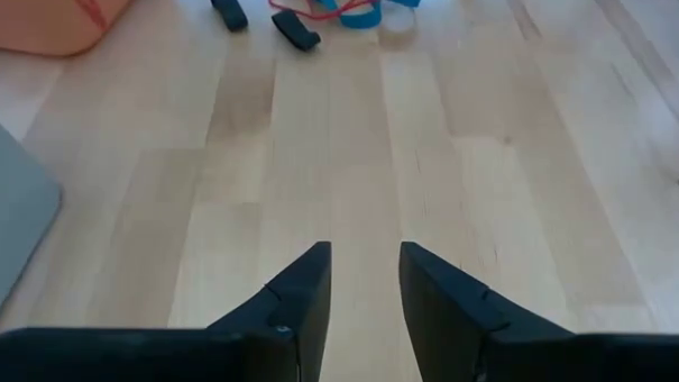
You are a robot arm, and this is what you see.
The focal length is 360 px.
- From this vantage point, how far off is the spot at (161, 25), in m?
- 0.342 m
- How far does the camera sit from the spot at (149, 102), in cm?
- 29.0 cm
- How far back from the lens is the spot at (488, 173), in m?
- 0.258 m
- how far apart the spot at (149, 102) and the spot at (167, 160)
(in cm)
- 6.4 cm
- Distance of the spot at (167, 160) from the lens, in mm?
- 260 mm
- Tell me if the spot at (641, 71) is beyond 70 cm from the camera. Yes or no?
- no
